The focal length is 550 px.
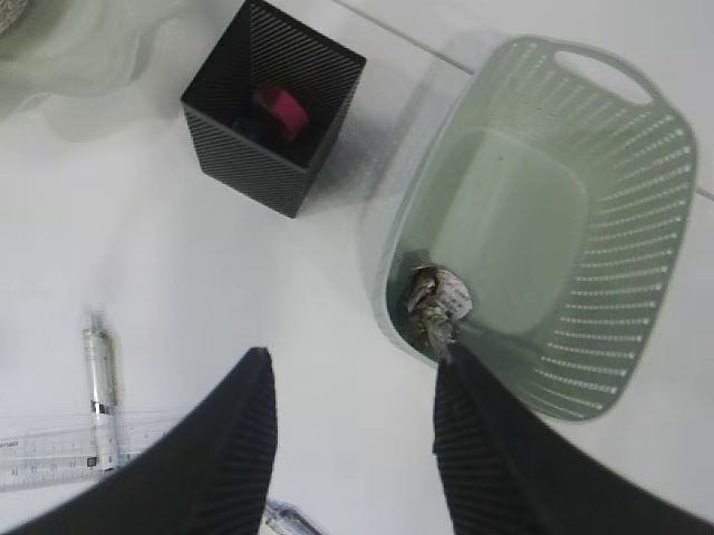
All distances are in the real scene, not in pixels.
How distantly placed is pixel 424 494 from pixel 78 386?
229 millimetres

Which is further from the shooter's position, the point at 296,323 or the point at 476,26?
the point at 476,26

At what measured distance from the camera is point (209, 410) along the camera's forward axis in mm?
88

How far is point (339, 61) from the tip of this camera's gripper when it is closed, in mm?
217

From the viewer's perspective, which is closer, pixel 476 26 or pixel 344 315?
pixel 344 315

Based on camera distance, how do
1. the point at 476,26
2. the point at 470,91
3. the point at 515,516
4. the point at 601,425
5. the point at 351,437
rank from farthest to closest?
the point at 476,26
the point at 601,425
the point at 351,437
the point at 470,91
the point at 515,516

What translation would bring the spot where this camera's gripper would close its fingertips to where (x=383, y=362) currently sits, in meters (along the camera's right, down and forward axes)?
(0.017, 0.054, 0.251)

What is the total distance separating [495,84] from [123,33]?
0.833ft

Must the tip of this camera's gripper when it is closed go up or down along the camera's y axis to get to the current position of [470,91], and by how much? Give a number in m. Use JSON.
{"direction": "up", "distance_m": 0.116}

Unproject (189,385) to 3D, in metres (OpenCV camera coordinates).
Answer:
(-0.108, 0.089, 0.350)

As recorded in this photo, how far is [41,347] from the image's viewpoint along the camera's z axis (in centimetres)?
34.1

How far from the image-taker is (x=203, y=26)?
15.51 inches

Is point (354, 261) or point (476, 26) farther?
point (476, 26)

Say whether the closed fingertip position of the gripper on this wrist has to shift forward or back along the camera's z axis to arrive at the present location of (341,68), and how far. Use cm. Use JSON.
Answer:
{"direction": "forward", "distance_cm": 18.0}

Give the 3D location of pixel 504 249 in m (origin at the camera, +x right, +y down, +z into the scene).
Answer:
(0.106, 0.002, 0.398)

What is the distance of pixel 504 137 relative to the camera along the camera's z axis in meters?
0.412

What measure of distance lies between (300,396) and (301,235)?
0.108 m

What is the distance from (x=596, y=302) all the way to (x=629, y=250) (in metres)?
0.040

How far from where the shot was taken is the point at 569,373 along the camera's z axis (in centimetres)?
34.5

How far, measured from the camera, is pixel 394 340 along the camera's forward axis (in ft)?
0.991

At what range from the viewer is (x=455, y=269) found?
0.389 metres

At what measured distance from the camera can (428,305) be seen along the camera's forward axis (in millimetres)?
343

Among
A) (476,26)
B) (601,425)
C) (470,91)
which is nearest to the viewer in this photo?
(470,91)

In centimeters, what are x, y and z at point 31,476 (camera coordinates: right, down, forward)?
(-19.5, 13.7, 32.7)

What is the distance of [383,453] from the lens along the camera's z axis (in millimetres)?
361

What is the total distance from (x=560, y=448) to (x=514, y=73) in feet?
1.055

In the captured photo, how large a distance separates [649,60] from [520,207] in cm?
17.3
